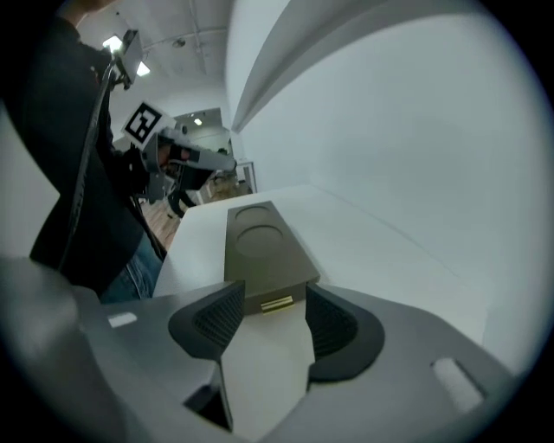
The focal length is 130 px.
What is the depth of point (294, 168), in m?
0.780
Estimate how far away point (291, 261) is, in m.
0.170
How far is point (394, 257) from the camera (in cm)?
21.9
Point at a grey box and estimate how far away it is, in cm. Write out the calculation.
Location: (264, 254)
Opposite edges: (225, 278), (295, 237)
Size in pixels = √((295 - 225)² + (278 - 237)²) = 81 px
Actual size ≈ 12.0 cm
Depth = focal length · actual size / size in pixels = 130 · 12.0 / 81 = 19.3 cm
